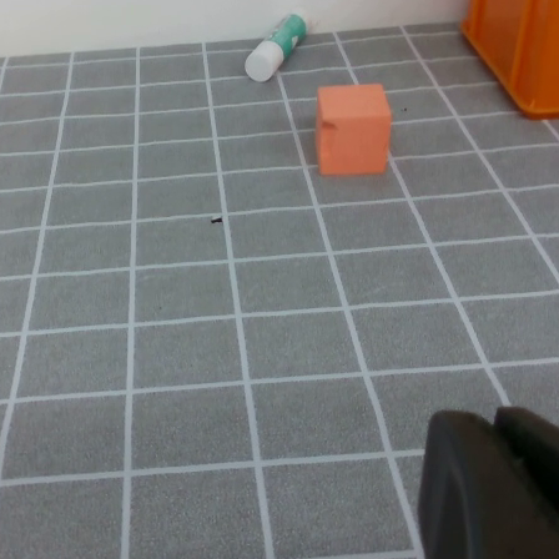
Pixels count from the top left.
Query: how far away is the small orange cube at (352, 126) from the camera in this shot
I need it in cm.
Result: Looks like 41.3 cm.
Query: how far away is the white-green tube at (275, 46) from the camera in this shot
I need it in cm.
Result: Looks like 53.4 cm.
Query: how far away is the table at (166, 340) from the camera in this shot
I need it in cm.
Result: Looks like 34.0 cm.
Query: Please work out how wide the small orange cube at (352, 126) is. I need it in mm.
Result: It's about 39 mm across.
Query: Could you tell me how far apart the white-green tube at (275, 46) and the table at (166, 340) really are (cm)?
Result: ~28.1 cm
